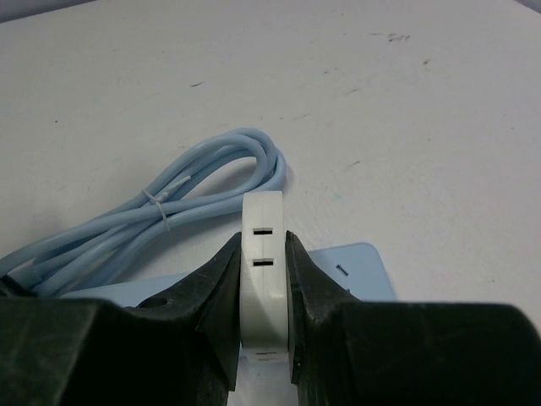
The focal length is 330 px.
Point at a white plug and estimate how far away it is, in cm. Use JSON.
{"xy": [264, 283], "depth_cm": 10.7}
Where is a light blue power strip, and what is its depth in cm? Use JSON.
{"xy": [356, 266], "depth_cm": 16.5}
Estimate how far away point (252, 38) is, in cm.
31.3
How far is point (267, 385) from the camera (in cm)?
16.1
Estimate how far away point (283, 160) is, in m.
0.222
